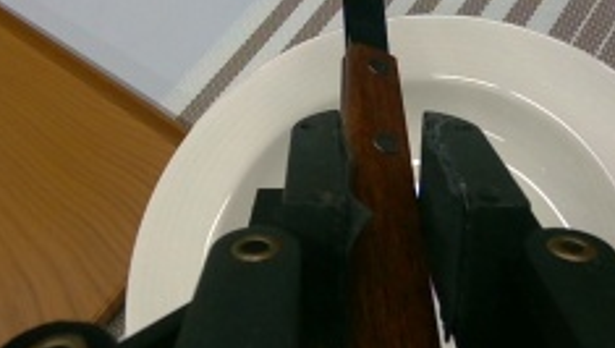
<question>Can you tell me whether the point at (558, 218) or the point at (577, 30) is closer to the camera? Reply in plain English.</question>
<answer>The point at (558, 218) is closer to the camera.</answer>
<question>How far would I have to move to get from the point at (590, 105) to the point at (558, 218) in a straight line? Reply in plain English.</question>
<answer>Straight line: 44mm.</answer>
<question>What's the front-to-back distance from the point at (391, 192) to the point at (291, 6), relative to the camera? Reply in plain English.</question>
<answer>I'd say 215mm.</answer>
<question>How much farther away does the point at (158, 32) sit than the point at (590, 105)? Reply in plain English.</question>
<answer>Roughly 116mm farther from the camera.</answer>
<question>How far apart are the point at (448, 51) and the point at (158, 32) in real space, point to point? Reply in plain English.</question>
<answer>~173mm</answer>
<question>How far is the point at (391, 192) located from the point at (291, 6)? Reply in plain English.</question>
<answer>roughly 237mm</answer>
<question>The point at (448, 51) is how far from the camera? Reply in plain English.</question>
<answer>It's 236mm away.</answer>
